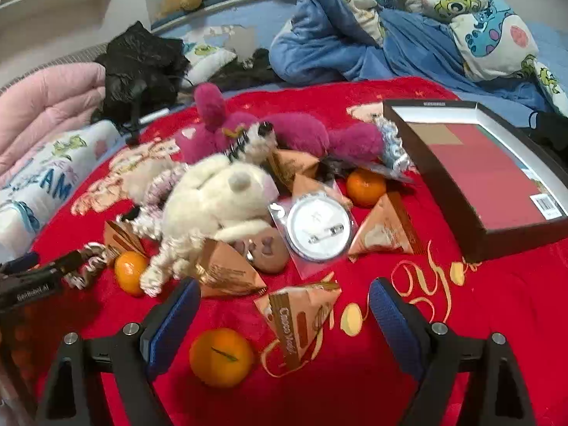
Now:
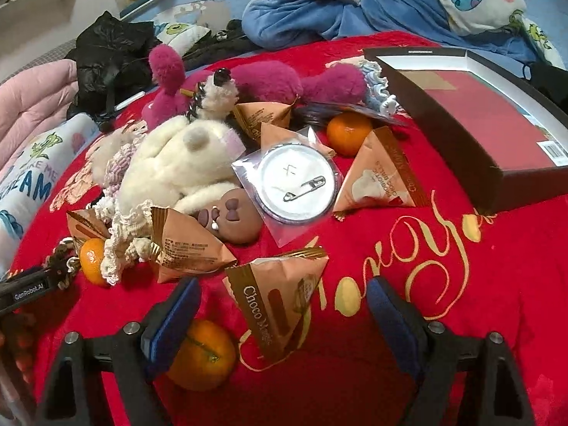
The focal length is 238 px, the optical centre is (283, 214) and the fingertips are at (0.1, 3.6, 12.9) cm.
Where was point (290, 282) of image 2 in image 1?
[313, 307]
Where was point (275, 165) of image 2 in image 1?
[304, 212]
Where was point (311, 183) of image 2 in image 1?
[331, 229]
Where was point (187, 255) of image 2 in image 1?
[228, 279]
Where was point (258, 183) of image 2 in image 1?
[289, 225]
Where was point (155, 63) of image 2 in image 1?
[201, 99]
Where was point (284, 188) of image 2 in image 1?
[310, 232]
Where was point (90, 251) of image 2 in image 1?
[128, 263]
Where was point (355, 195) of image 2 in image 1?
[367, 243]
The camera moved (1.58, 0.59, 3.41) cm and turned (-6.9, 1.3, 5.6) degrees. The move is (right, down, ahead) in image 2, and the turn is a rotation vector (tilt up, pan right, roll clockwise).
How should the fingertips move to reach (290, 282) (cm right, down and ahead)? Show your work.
In image 1: (313, 307)
Lens distortion: too large to triangulate
Depth: about 9.8 cm
Right of the camera = (x - centre x) * depth / focal length = (290 - 283) * 9.8 / 238 = 0.3 cm
Down from the camera = (y - centre y) * depth / focal length = (282 - 214) * 9.8 / 238 = 2.8 cm
Offset = (right, down, depth) - fingertips = (0.3, 2.8, 9.8) - (0.1, 3.6, 12.9) = (0.2, -0.8, -3.1) cm
Would closing now pinch that exact spot? maybe
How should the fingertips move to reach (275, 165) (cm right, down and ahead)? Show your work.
In image 1: (304, 212)
Lens distortion: small
Without the rotation = (304, 212) rotated by (6.9, -1.3, -5.6) degrees = (297, 181)
Disparity in x = 297 - 275 = 22 px
Pixels from centre = 297 - 283 = 14 px
Depth = (focal length * move right - pixels from centre * move ahead) / disparity = (238 * 1.58 - 14 * 3.41) / 22 = (376.04 - 47.74) / 22 = 328.3 / 22 = 14.9 cm
Right of the camera = (x - centre x) * depth / focal length = (275 - 283) * 14.9 / 238 = -0.5 cm
Down from the camera = (y - centre y) * depth / focal length = (165 - 214) * 14.9 / 238 = -3.1 cm
Offset = (right, down, depth) - fingertips = (-0.5, -3.1, 14.9) - (0.1, 3.6, 12.9) = (-0.6, -6.7, 2.0) cm
Would closing now pinch that exact spot? no
